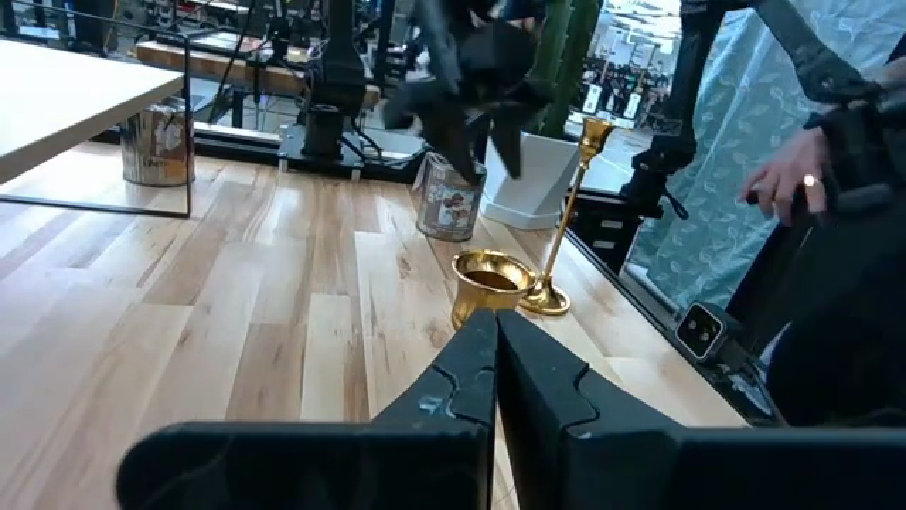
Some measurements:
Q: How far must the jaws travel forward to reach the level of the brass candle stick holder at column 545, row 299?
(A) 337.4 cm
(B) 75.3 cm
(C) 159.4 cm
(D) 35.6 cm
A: (D) 35.6 cm
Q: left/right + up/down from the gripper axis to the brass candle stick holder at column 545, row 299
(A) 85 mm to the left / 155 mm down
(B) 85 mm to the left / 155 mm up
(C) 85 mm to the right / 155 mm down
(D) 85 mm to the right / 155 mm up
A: (C) 85 mm to the right / 155 mm down
